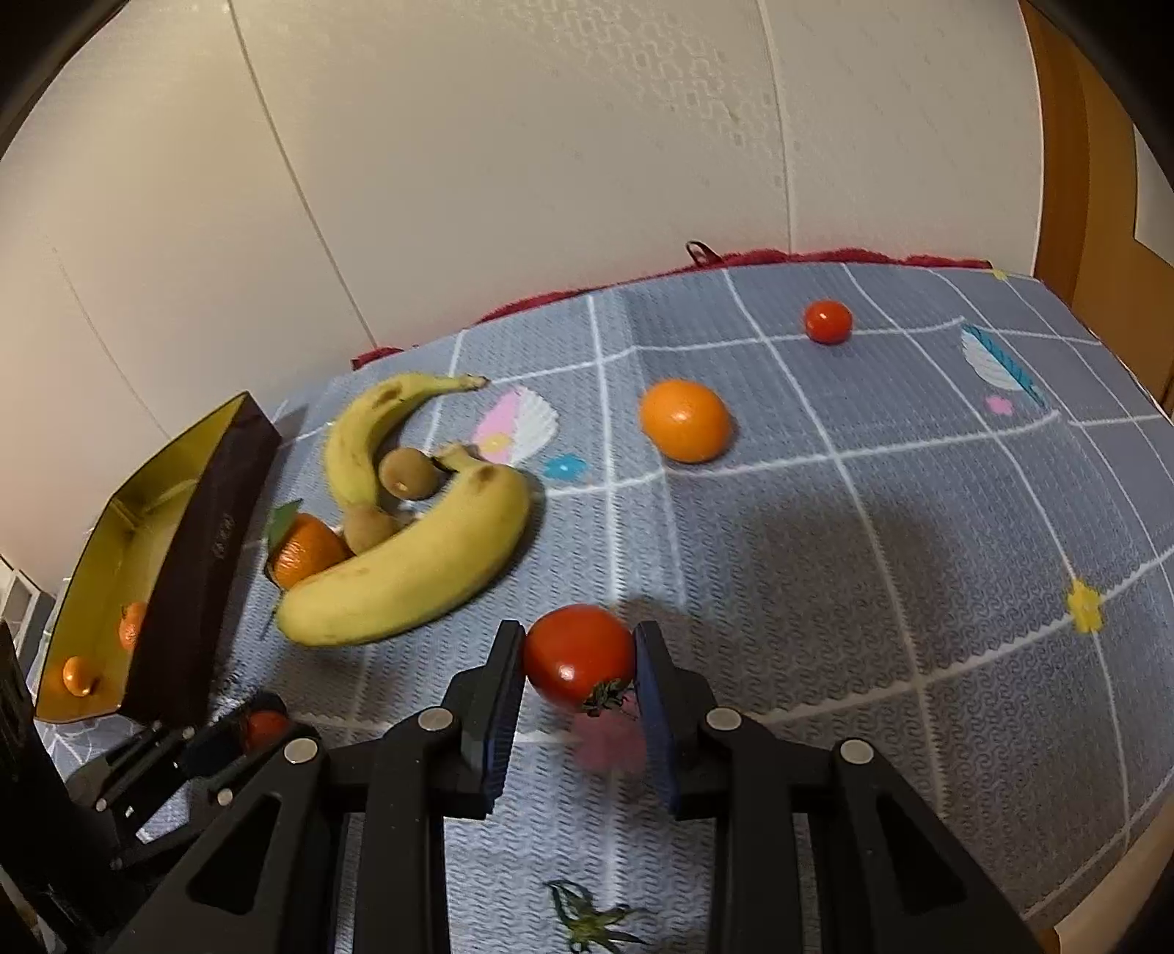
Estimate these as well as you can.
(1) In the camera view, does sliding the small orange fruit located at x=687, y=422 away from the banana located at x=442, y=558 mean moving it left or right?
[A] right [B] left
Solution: A
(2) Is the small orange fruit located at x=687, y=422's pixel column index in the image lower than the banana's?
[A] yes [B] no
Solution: B
